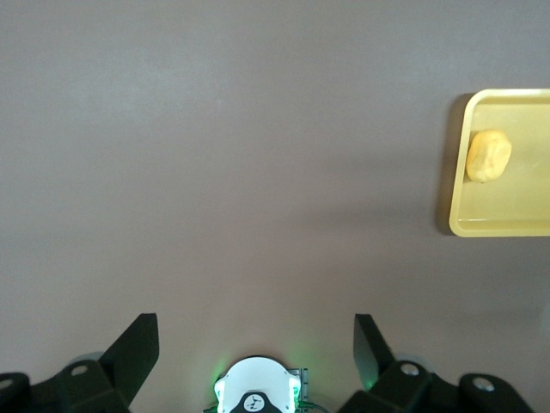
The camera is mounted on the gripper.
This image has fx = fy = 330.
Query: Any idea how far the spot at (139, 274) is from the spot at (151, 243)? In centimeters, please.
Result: 7.5
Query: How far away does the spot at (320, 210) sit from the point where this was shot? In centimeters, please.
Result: 62.8
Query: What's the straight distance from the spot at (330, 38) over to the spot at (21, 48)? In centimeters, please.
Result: 51.7
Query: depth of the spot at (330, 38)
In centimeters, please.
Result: 55.0
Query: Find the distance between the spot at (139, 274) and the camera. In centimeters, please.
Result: 66.3
